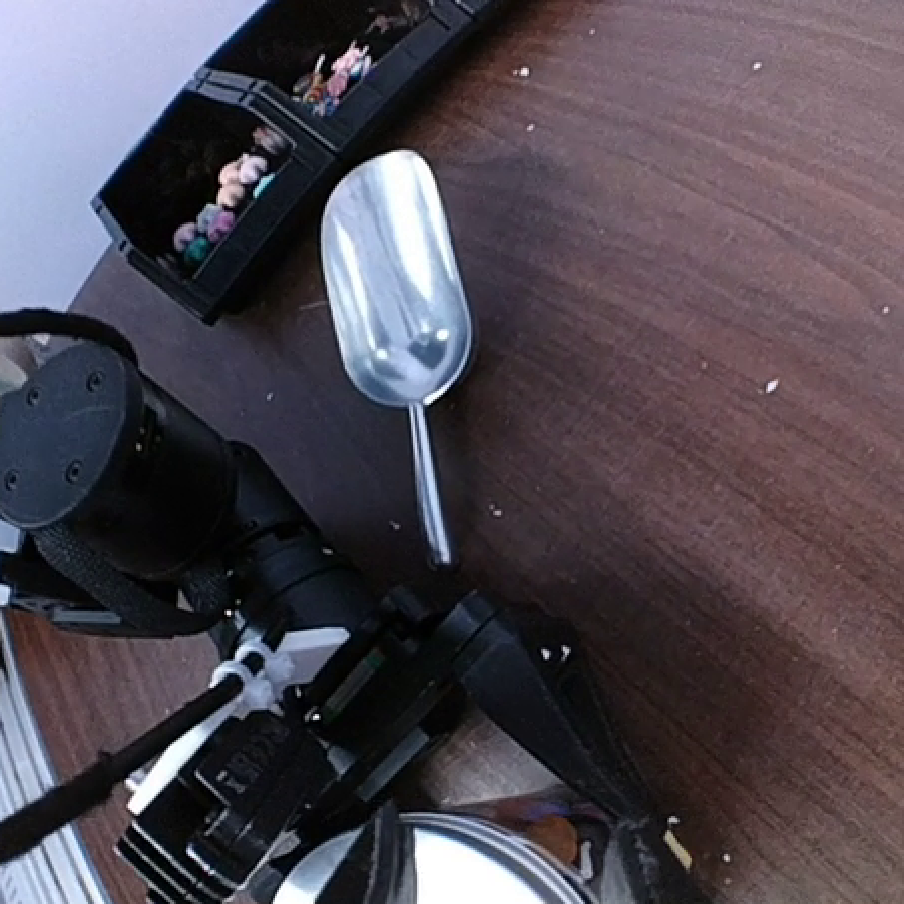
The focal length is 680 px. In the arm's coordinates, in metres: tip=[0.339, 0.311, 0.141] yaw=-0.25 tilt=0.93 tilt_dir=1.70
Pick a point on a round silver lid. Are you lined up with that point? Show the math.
Round silver lid: pixel (498, 900)
Going straight down, the gripper lands at: (685, 793)
Gap right in the picture ≈ -0.017 m
Gap up in the picture ≈ -0.016 m
Picture right, in the arm's axes = (cos(yaw), sin(yaw)) = (cos(-0.25), sin(-0.25)) = (0.969, -0.247)
Picture up, in the arm's axes = (-sin(yaw), cos(yaw)) = (0.247, 0.969)
Move = gap right * picture right + gap up * picture up = -0.017 * (0.969, -0.247) + (-0.016) * (0.247, 0.969) = (-0.020, -0.011) m
Target = tip + move = (0.339, 0.311) + (-0.020, -0.011) = (0.319, 0.300) m
Distance to move = sqrt((-0.020)^2 + (-0.011)^2) = 0.023 m
Lined up (within 0.02 m)? 0.023 >= 0.02, so no
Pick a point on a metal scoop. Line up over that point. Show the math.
Metal scoop: pixel (399, 309)
Going straight down, the gripper lands at: (685, 793)
Gap right in the picture ≈ -0.087 m
Gap up in the picture ≈ 0.188 m
Picture right, in the arm's axes = (cos(yaw), sin(yaw)) = (cos(-0.25), sin(-0.25)) = (0.969, -0.247)
Picture up, in the arm's axes = (-sin(yaw), cos(yaw)) = (0.247, 0.969)
Move = gap right * picture right + gap up * picture up = -0.087 * (0.969, -0.247) + 0.188 * (0.247, 0.969) = (-0.038, 0.204) m
Target = tip + move = (0.339, 0.311) + (-0.038, 0.204) = (0.301, 0.515) m
Distance to move = sqrt((-0.038)^2 + 0.204^2) = 0.208 m
Already lined up (within 0.02 m)? 0.208 >= 0.02, so no
